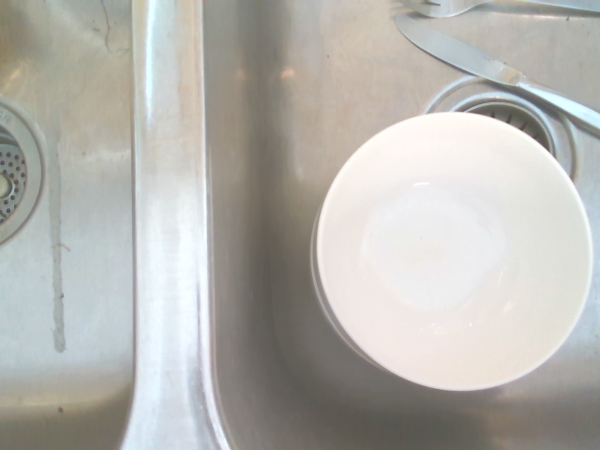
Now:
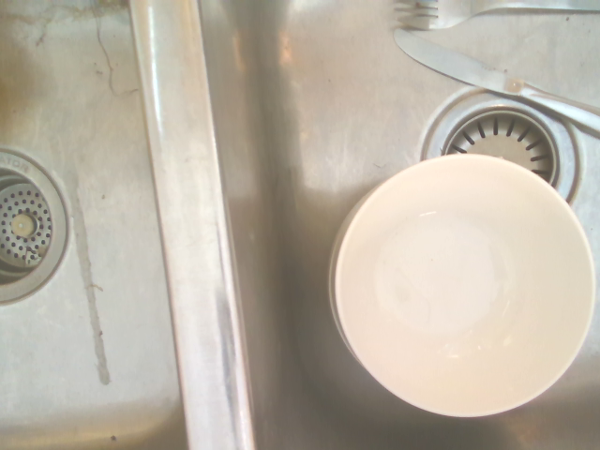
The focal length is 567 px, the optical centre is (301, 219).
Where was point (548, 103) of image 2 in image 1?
[546, 96]
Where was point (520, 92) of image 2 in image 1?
[519, 83]
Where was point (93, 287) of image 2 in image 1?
[60, 246]
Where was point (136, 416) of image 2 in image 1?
[88, 391]
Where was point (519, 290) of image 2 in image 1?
[510, 268]
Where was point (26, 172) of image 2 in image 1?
[8, 123]
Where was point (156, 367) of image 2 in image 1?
[116, 338]
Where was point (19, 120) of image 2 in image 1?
[8, 69]
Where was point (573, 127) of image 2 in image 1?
[570, 124]
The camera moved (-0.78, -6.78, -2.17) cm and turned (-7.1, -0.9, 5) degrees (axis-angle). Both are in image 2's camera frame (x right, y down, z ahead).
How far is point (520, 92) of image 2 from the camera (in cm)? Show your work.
In image 1: (519, 83)
Lens distortion: small
Corrected for the turn = (519, 83) rotated by (7.1, 0.9, -5) degrees = (522, -15)
Parallax in y = -15 − 92 = -107 px
Pixels from centre = -15 − 219 = -234 px
Depth = (focal length × move down − pixels from centre × move ahead) ÷ parallax = (567 × (-6.78) − (-234) × (-2.17)) ÷ (-107) = (-3844.26 − 507.78) ÷ (-107) = -4352.04 ÷ (-107) = 40.7 cm
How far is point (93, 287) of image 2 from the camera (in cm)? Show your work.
In image 1: (60, 246)
Lens distortion: small
Corrected for the turn = (60, 246) rotated by (7.1, 0.9, -5) degrees = (71, 196)
Parallax in y = 196 − 287 = -91 px
Pixels from centre = 196 − 219 = -23 px
Depth = (focal length × move down − pixels from centre × move ahead) ÷ parallax = (567 × (-6.78) − (-23) × (-2.17)) ÷ (-91) = (-3844.26 − 49.91) ÷ (-91) = -3894.17 ÷ (-91) = 42.8 cm
